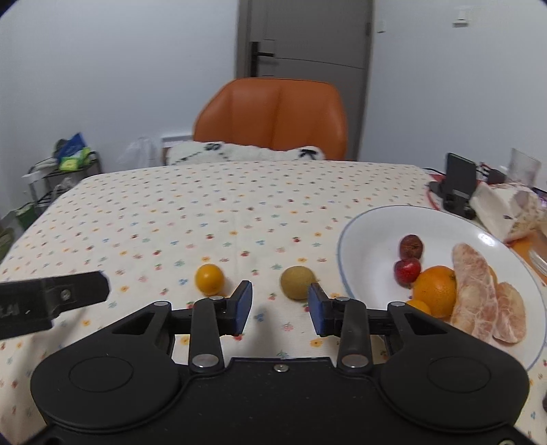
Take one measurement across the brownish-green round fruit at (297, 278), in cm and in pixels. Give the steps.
Physical span ≈ 2.8 cm
Edges: (287, 298), (305, 266)
Span in the image = √((305 - 287)² + (298 - 266)²) = 37 px
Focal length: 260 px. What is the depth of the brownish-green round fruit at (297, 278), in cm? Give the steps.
Depth = focal length · physical span / span in the image = 260 · 2.8 / 37 = 19.7 cm
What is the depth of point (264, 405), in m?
0.043
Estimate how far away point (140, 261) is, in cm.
21.6
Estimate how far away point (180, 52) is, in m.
1.217
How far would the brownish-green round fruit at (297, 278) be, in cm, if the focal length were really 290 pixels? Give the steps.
Depth = focal length · physical span / span in the image = 290 · 2.8 / 37 = 21.9 cm
